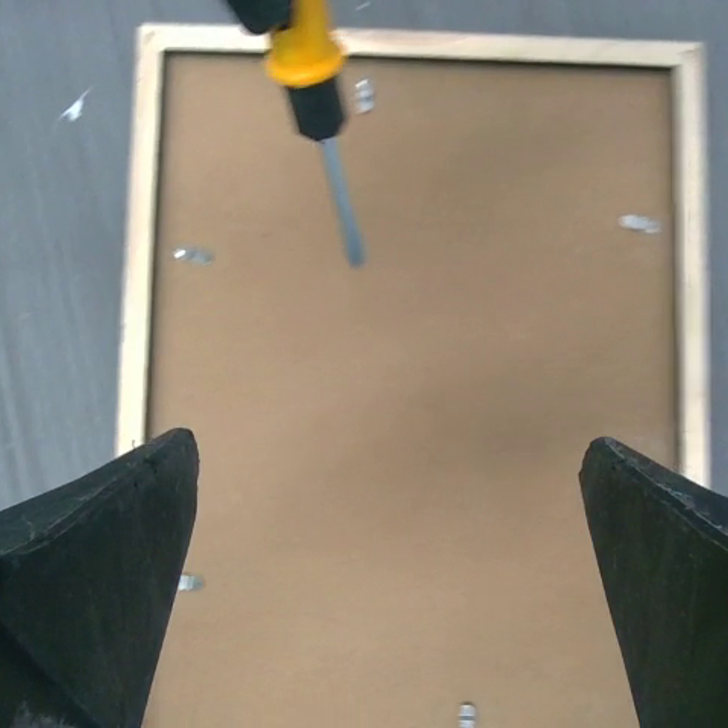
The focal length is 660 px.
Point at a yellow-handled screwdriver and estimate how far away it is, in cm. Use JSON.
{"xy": [304, 56], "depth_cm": 14.5}
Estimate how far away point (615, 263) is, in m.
0.391
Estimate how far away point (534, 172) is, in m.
0.393
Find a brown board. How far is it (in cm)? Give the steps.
Pixel: (398, 390)
Edge pixels: (122, 390), (681, 390)
Apparent size = 681 - 122 = 559 px
Actual size ~ 32.6 cm
Depth = focal length * actual size / apparent size = 660 * 32.6 / 559 = 38.5 cm
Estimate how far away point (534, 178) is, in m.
0.393
